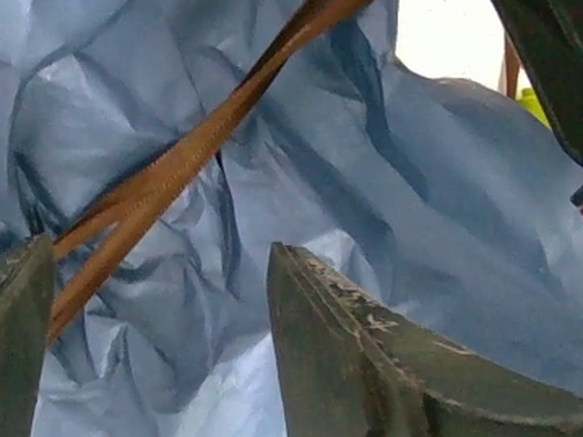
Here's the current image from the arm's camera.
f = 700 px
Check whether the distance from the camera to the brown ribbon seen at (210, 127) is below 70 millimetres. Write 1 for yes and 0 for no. 0
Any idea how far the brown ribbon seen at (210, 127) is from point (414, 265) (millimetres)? Estimated: 63 millimetres.
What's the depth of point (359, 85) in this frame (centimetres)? 18.7 centimetres.
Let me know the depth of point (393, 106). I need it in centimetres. That's 18.1 centimetres.
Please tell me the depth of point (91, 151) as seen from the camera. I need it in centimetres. Close to 15.3 centimetres.
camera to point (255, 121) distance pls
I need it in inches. Close to 7.1 inches.
